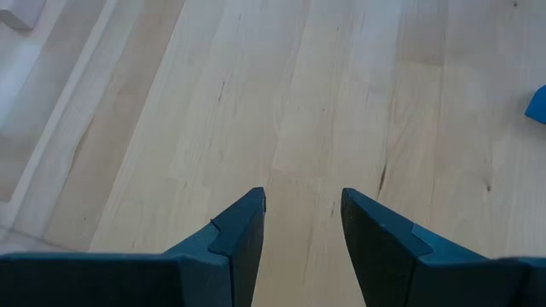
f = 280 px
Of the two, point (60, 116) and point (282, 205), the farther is point (60, 116).
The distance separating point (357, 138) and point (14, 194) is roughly 12.9 inches.
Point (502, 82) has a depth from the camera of 10.4 inches.
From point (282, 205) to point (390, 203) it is 3.7 inches.
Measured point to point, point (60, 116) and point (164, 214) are 6.2 inches apart.
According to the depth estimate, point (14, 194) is 10.2 inches from the camera.
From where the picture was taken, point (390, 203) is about 9.4 inches away.
